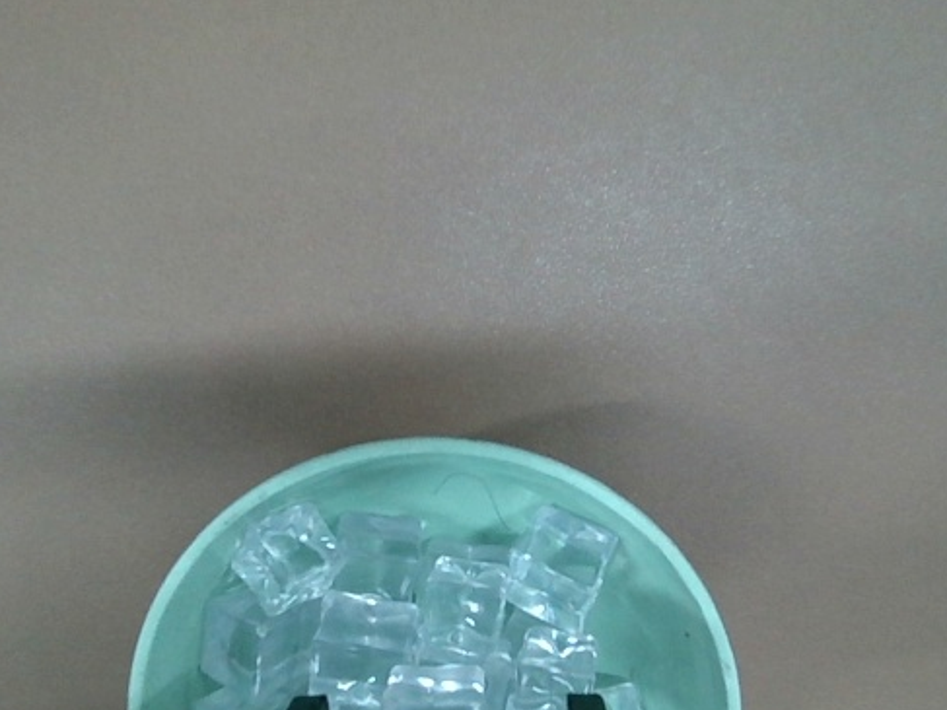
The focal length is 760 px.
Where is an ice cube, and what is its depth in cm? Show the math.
Pixel: (559, 563)
Endpoints: (513, 551), (600, 584)
Size in pixels = √((600 - 513)² + (584 - 551)²) = 93 px
Physical size ≈ 2.4 cm
Depth = focal length · physical size / size in pixels = 760 · 2.4 / 93 = 19.6 cm
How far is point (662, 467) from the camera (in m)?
0.210
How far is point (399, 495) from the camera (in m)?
0.197
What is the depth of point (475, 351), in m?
0.203
